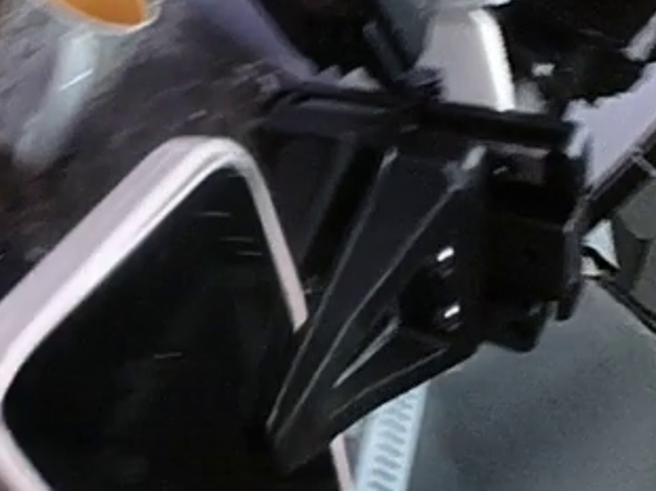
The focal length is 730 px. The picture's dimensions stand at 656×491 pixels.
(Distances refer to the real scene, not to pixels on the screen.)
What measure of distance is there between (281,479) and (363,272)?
56 millimetres

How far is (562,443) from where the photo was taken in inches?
23.99

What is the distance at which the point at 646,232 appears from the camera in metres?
3.543

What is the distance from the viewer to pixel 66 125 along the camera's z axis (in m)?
0.420

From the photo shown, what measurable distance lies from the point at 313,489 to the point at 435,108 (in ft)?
0.349

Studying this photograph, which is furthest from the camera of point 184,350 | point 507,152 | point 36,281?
point 507,152

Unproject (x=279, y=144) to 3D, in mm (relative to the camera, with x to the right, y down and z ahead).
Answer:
(-13, -27, 195)

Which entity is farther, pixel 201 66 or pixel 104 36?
pixel 201 66

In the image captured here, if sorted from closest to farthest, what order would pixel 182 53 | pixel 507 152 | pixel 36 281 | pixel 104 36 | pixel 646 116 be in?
pixel 36 281 → pixel 507 152 → pixel 104 36 → pixel 182 53 → pixel 646 116

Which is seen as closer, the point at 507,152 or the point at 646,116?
the point at 507,152

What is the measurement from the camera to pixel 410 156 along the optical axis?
0.584 ft

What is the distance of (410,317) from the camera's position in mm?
185

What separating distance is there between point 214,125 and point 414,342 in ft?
1.462

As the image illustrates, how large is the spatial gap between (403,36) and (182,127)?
43.5cm

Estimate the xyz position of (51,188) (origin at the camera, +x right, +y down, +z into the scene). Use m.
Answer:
(-0.178, -0.036, 0.444)

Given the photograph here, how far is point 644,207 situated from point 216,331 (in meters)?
4.033

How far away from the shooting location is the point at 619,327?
826 millimetres

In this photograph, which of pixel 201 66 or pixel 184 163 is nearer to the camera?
pixel 184 163

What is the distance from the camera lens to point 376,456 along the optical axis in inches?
18.43

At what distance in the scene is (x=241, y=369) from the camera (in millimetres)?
150

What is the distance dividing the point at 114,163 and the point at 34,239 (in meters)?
0.105

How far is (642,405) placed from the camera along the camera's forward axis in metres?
0.749

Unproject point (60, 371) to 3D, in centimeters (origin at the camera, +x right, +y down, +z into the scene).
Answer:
(-4.2, 2.1, 11.0)
